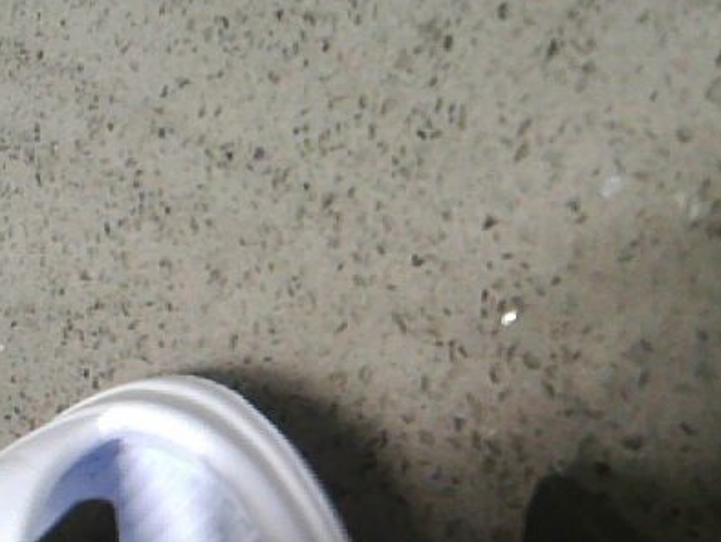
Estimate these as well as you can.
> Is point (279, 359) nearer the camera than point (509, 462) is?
No.
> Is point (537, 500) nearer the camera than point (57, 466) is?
Yes.
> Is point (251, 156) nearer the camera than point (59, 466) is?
No.
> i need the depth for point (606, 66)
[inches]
5.5
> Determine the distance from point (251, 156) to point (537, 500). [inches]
3.8
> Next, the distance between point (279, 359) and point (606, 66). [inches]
2.9
